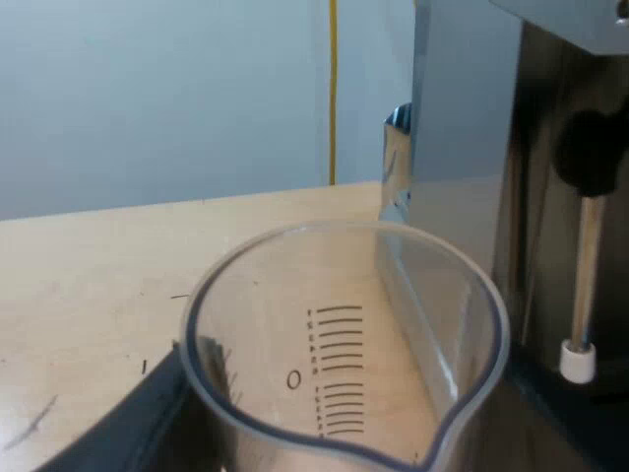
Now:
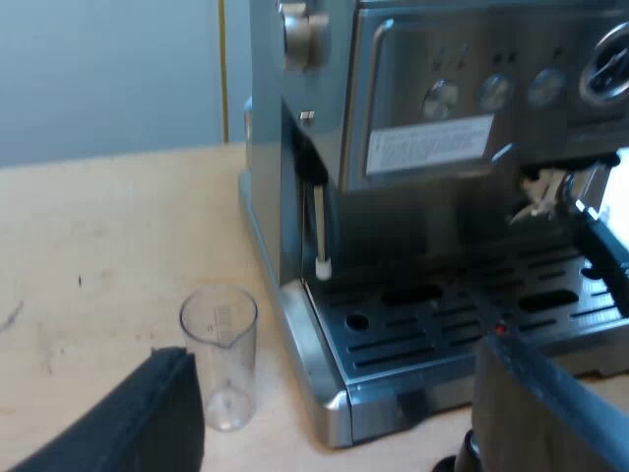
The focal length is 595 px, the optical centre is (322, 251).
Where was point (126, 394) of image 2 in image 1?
on the gripper
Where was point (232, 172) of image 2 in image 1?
[362, 217]
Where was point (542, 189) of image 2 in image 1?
out of view
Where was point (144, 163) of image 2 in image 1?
[244, 206]
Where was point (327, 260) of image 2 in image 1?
[588, 348]
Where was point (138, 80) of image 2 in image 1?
[239, 127]
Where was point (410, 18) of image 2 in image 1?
out of view
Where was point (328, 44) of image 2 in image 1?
out of view
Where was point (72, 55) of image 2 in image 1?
[167, 98]
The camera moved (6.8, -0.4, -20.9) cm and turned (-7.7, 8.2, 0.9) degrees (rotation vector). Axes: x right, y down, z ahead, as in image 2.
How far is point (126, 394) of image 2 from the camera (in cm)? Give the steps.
Match in image 1: it moves with the camera, so can't triangulate
Estimated depth ≈ 9.4 cm
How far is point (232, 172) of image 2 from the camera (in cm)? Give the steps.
Match in image 1: (362, 217)
Lens distortion: small
Without the rotation = (362, 217) rotated by (7.7, -8.2, -0.9) degrees = (275, 136)
Shift in x = 275 − 232 = 43 px
Pixels from centre = 275 − 322 = -47 px
Depth = (focal length × move right − pixels from centre × move ahead) ÷ shift = (595 × 6.8 − (-47) × (-20.9)) ÷ 43 = (4046 − 982.3) ÷ 43 = 3063.7 ÷ 43 = 71.2 cm
